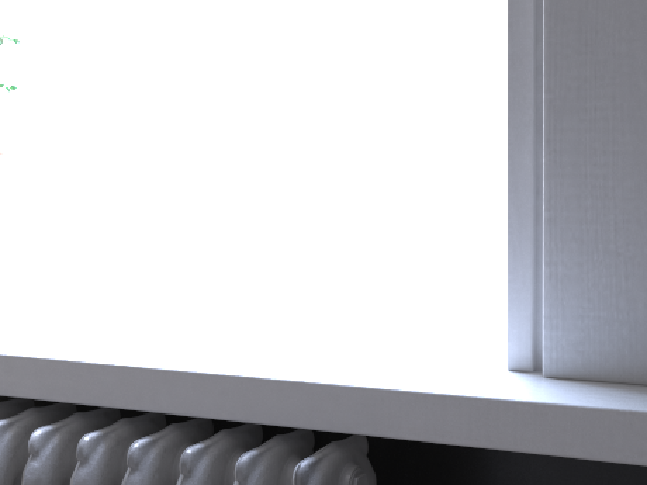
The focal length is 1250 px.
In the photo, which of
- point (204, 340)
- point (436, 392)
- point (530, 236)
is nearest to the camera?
point (436, 392)

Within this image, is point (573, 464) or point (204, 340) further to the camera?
point (204, 340)

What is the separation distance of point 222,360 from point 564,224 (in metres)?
0.55

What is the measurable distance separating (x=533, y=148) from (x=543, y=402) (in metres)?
0.37

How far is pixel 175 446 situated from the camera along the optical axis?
5.94 ft

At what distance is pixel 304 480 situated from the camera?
164 cm

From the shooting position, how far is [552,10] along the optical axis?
1673mm

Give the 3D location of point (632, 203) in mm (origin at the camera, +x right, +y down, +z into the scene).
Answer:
(408, -52, 1645)

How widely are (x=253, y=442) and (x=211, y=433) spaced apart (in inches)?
4.4

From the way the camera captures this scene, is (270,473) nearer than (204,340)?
Yes

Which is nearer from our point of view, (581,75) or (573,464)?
(581,75)

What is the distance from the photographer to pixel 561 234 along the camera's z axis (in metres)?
1.69

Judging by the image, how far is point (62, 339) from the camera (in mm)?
2078

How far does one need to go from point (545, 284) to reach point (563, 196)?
0.41 feet

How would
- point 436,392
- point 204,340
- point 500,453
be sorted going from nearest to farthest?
point 436,392 < point 500,453 < point 204,340

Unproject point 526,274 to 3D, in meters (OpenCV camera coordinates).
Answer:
(0.28, 0.05, 1.75)

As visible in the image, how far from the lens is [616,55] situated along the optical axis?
5.38ft

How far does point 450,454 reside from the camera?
6.37ft

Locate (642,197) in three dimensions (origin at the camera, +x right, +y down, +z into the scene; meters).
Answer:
(0.42, -0.06, 1.64)

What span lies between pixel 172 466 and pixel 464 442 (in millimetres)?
446

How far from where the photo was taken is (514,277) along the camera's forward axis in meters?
1.76

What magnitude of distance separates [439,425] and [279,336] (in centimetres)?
53

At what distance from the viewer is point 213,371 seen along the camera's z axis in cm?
178
